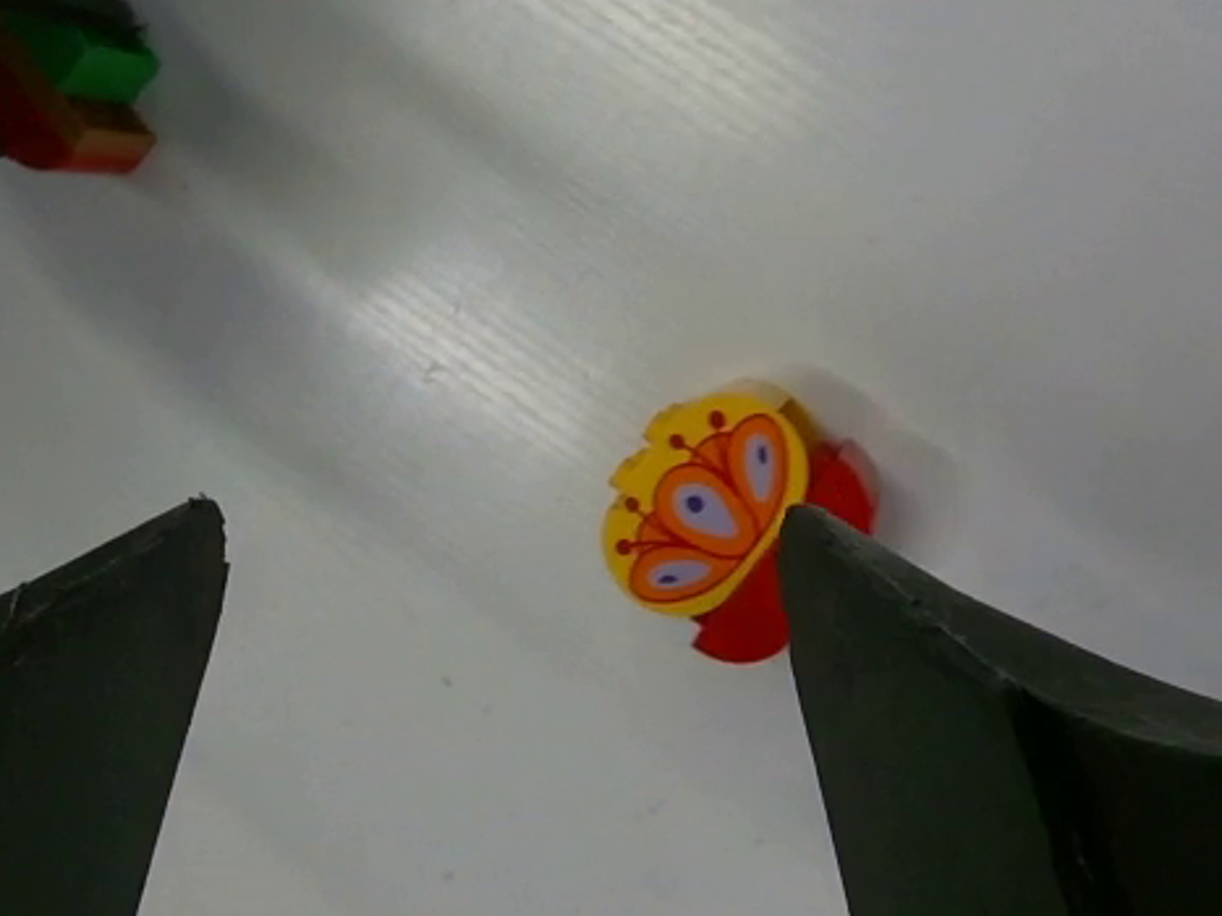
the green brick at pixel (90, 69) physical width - 0.8 inches
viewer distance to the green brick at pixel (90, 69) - 12.6 inches
